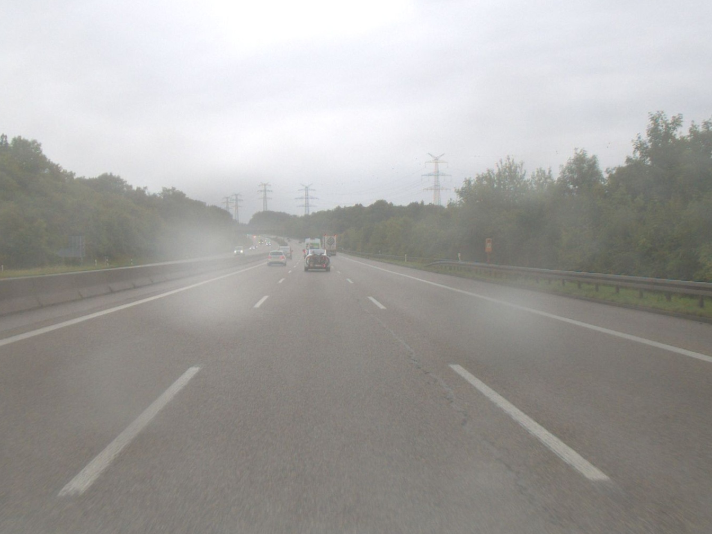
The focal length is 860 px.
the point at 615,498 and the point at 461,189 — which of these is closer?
the point at 615,498

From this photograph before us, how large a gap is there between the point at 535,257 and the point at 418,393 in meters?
47.3

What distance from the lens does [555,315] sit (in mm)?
21229

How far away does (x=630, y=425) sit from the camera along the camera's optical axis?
25.6 ft

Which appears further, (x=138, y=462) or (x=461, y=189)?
(x=461, y=189)

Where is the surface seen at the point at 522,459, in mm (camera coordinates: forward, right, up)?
(6525, 1254, -1385)

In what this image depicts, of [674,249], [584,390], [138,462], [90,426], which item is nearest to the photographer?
[138,462]

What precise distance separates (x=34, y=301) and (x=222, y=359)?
12.0 meters

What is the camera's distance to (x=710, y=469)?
20.4 feet

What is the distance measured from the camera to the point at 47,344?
46.3 feet

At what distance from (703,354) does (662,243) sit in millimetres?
20477

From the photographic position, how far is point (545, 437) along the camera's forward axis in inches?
288

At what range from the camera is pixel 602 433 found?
24.2 ft

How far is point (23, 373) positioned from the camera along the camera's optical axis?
10773mm

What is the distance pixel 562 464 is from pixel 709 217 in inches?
991

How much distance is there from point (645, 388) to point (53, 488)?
269 inches

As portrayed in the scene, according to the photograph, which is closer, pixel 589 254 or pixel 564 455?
pixel 564 455

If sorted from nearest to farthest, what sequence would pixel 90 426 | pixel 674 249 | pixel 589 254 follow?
pixel 90 426 < pixel 674 249 < pixel 589 254

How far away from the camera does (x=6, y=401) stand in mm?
8826

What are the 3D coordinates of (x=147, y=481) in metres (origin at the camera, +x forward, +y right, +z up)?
(5.76, -1.41, -1.38)

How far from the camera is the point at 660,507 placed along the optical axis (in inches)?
209

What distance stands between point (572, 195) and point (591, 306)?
2594 cm

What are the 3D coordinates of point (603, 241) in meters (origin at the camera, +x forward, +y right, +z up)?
(39.79, 11.43, 1.11)
